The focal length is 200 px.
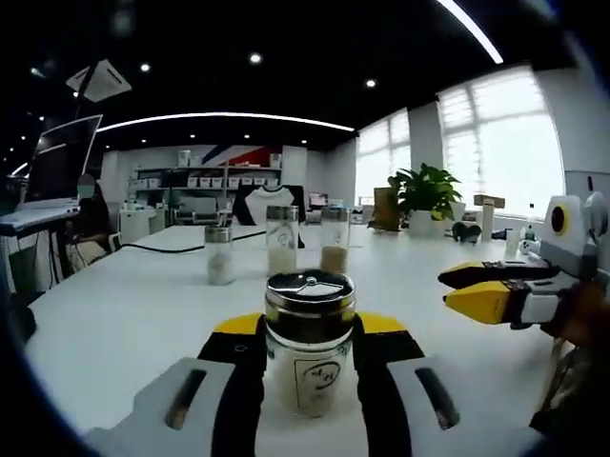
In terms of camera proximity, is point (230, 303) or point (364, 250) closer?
point (230, 303)

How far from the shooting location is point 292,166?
5.271 m

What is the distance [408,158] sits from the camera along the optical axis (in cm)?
288.2

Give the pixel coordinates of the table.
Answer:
(114,324)

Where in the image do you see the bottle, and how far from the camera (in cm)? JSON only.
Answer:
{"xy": [309, 343], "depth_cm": 7.8}

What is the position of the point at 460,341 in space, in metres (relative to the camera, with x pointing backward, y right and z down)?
(-0.136, 0.154, 0.119)

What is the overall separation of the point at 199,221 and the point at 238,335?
174.04 inches

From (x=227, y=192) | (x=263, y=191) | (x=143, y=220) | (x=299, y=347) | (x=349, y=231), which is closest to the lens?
(x=299, y=347)

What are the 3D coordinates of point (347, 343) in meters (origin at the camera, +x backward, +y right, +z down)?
(-0.087, 0.018, 0.059)

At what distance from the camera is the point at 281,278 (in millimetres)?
97

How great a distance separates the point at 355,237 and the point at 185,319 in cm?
70.7

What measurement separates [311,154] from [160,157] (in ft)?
14.199

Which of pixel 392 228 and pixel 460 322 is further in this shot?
pixel 392 228

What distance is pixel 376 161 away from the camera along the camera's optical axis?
373.9 cm

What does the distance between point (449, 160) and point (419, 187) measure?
1971 millimetres

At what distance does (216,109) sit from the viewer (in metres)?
3.440

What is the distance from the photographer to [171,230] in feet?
2.481

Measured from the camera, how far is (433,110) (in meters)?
2.177

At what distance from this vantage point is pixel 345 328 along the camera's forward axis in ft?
0.277
